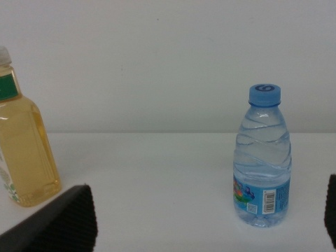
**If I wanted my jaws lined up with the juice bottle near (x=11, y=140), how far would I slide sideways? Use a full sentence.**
To line the gripper up with the juice bottle near (x=11, y=140), it needs to move 23.8 centimeters left.

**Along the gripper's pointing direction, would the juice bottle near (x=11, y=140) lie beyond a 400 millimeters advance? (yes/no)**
No.

